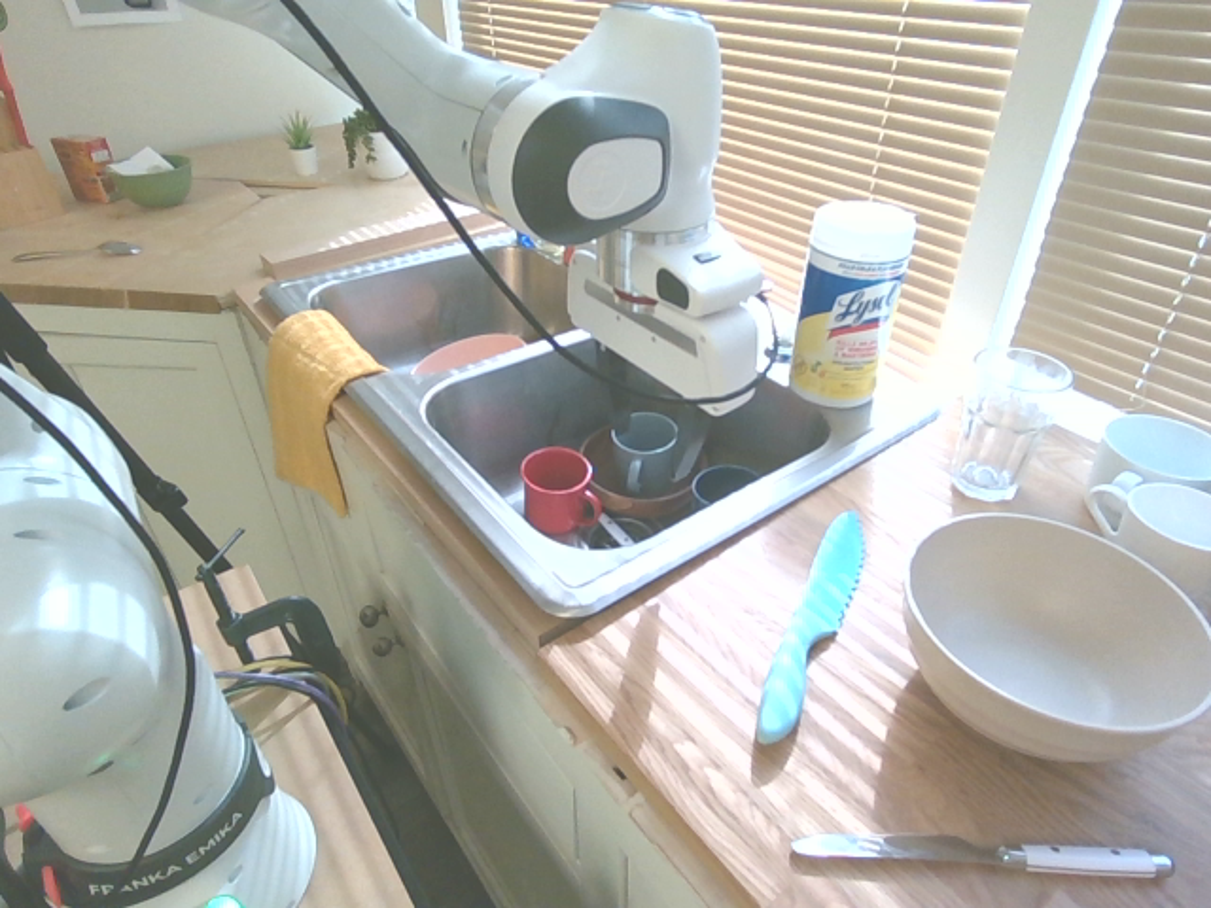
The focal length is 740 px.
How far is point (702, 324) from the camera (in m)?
0.51
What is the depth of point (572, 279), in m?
0.64
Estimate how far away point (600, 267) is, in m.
0.55
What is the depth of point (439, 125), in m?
0.47
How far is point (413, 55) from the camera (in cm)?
45.1
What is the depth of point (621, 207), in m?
0.45
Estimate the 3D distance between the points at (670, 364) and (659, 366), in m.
0.01
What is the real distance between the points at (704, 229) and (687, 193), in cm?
3.1
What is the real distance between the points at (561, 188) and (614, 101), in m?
0.06
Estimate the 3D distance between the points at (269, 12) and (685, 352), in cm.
32.2
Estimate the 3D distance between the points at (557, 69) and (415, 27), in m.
0.09
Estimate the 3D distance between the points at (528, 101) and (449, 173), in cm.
8.5
